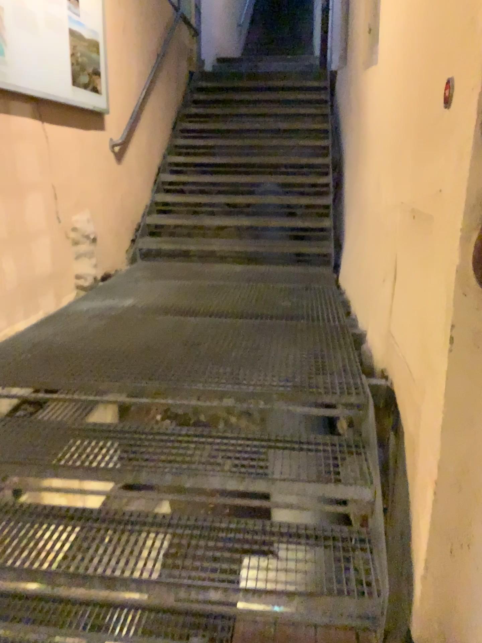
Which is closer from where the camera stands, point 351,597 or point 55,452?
point 351,597

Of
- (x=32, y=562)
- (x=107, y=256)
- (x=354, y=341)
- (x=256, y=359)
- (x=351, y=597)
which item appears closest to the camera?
(x=351, y=597)

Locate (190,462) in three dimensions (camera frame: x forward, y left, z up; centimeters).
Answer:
(181, 17, -50)

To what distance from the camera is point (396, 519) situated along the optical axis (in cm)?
176

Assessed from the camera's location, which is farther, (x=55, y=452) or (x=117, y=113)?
(x=117, y=113)

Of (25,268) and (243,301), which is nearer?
(25,268)

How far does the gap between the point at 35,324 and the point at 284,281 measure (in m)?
1.76

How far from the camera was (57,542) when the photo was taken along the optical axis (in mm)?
1676

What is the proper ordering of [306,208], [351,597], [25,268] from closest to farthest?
[351,597]
[25,268]
[306,208]

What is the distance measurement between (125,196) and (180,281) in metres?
1.08

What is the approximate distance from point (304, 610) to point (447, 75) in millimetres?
1451

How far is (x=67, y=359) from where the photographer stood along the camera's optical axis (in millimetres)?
2240

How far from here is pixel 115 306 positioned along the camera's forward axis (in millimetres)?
3100

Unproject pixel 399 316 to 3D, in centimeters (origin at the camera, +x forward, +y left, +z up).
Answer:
(192, -57, -1)

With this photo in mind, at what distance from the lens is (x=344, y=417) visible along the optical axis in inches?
80.2

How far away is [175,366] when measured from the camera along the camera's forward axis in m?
2.18

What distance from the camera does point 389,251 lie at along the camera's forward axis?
7.11 ft

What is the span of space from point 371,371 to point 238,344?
1.98 feet

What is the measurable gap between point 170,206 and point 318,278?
1.66 m

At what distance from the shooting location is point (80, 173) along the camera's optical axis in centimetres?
345

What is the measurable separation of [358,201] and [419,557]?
258 cm

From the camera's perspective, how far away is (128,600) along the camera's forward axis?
1555 millimetres

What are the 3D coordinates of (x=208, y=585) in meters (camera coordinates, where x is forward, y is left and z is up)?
(1.53, 0.09, -0.77)
